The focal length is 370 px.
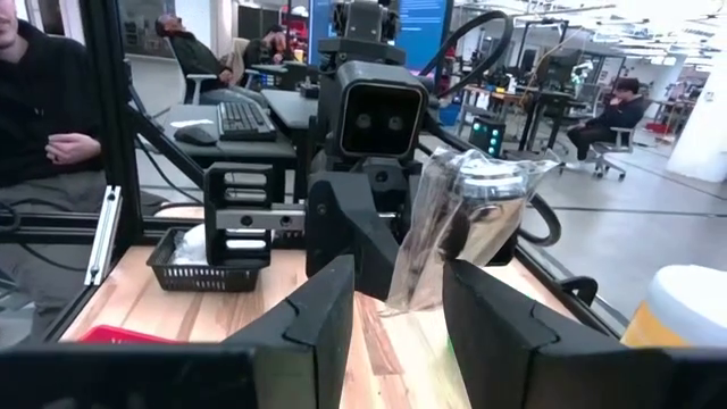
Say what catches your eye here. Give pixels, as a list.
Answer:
- sachet (461, 232)

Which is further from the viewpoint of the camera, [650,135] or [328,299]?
[650,135]

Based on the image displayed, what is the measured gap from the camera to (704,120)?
4.877m

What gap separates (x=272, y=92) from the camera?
57.80 inches

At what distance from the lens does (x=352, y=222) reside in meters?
0.168

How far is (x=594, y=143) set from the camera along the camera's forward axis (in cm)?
475.1

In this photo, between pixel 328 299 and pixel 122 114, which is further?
pixel 122 114

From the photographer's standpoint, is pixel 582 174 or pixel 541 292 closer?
pixel 541 292

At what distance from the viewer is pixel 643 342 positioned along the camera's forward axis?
1.012 feet

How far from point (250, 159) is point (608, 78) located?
18.047 feet

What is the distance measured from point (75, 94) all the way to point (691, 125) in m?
6.640

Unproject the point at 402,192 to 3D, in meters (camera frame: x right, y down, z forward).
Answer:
(0.023, -0.008, 0.214)

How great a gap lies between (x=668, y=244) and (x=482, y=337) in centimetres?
410.2

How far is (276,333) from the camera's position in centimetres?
6.1

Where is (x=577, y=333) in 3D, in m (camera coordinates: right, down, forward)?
(0.037, 0.022, 0.062)

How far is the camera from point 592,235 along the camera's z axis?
319.4 cm

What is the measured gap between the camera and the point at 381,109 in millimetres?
206

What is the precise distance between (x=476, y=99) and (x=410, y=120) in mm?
5778
